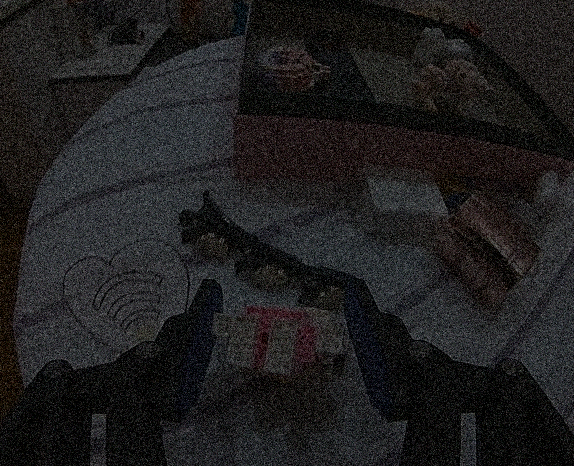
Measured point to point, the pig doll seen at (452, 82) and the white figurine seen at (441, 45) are 8 centimeters apart.
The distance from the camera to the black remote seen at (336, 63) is 26 centimeters.
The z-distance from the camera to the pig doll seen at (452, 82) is 24 centimeters.
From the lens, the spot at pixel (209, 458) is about 10 centimeters away.
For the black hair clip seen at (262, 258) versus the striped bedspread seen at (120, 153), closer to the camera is the black hair clip.
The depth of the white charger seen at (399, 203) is 17 centimeters.
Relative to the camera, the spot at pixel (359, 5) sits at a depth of 29 centimeters.
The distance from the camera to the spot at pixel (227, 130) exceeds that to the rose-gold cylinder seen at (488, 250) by 7 centimeters.
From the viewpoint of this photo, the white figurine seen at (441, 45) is 28 centimeters away.
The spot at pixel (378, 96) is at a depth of 26 centimeters.
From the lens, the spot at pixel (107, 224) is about 15 centimeters away.
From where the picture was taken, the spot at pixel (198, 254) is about 15 centimeters away.
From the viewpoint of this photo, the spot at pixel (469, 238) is 15 centimeters away.
